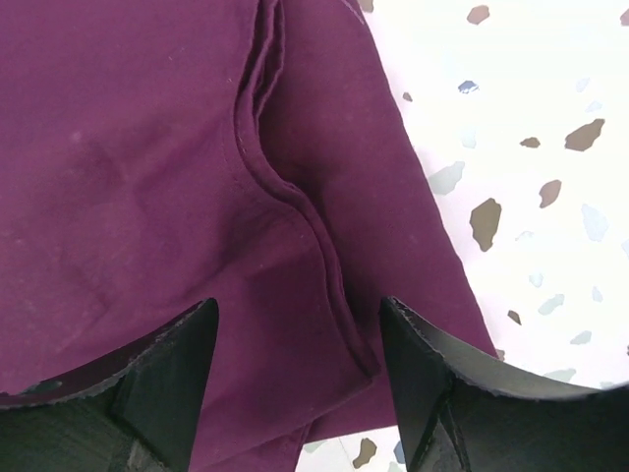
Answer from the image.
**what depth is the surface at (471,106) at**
18 cm

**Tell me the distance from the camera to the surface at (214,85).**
14 cm

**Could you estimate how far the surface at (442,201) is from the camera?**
18 cm

